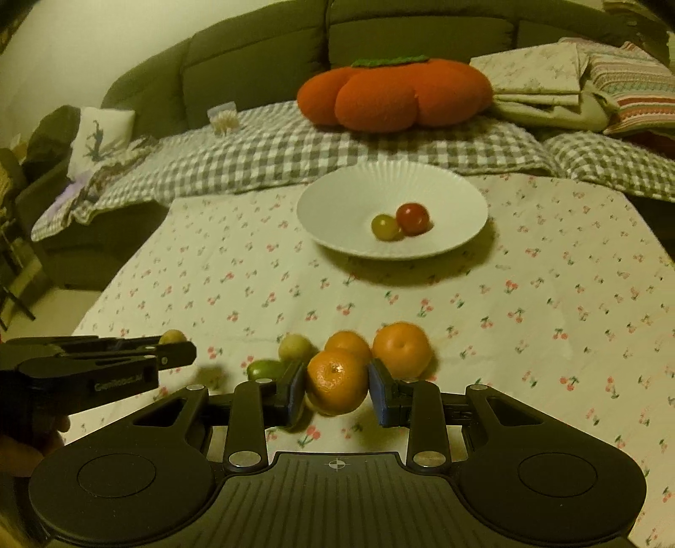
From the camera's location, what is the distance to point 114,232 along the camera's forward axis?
0.670 metres

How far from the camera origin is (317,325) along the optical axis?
274mm

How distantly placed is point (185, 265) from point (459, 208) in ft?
1.152

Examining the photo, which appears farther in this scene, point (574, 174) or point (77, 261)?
point (77, 261)

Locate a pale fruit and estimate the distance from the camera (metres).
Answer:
(295, 348), 0.234 metres

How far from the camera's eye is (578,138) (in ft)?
1.336

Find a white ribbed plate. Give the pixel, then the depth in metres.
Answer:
(338, 202), 0.371 metres

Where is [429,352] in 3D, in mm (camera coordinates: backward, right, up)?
(-208, 62, -42)

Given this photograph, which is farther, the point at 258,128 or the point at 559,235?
the point at 258,128

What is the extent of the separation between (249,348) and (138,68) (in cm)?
149.0

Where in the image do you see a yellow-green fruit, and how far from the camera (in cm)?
(385, 226), 32.1 cm

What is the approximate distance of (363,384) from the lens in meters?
0.127

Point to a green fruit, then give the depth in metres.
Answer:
(266, 369), 0.217 metres

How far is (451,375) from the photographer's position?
0.213m

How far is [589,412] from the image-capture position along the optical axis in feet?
0.525

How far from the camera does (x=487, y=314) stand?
0.245 meters

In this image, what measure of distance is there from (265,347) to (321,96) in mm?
405

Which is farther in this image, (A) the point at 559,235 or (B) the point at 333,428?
(A) the point at 559,235

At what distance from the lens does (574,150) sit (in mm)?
391

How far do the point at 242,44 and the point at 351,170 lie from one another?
87.2cm

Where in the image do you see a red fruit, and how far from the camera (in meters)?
(414, 218), 0.319 meters

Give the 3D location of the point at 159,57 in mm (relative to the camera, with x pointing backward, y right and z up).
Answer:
(-894, -765, 993)
